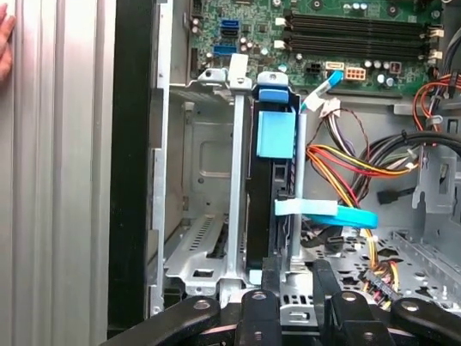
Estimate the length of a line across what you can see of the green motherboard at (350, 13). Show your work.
Physical span ≈ 24.2 cm
Opposite edges: (192, 8), (440, 16)
Apparent span = √((440 - 192)² + (16 - 8)²) = 248 px
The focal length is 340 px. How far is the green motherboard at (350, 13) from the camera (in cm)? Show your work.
Distance = focal length × physical span / apparent span = 340 × 24.2 / 248 = 33.2 cm
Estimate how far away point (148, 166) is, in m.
0.178
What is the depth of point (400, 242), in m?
0.333
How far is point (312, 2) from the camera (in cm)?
32.9
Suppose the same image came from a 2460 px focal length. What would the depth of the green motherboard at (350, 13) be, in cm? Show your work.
Distance = focal length × physical span / apparent span = 2460 × 24.2 / 248 = 240.0 cm
